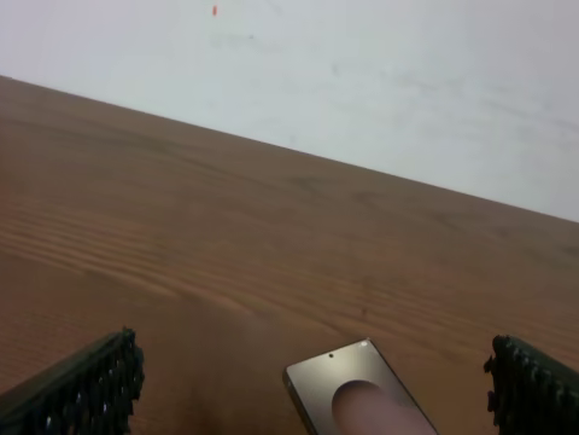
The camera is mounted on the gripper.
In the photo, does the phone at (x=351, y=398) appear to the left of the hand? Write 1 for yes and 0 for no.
0

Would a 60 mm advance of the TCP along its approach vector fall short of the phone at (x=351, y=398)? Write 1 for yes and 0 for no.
1

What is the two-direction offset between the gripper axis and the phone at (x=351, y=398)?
19 mm right, 153 mm down

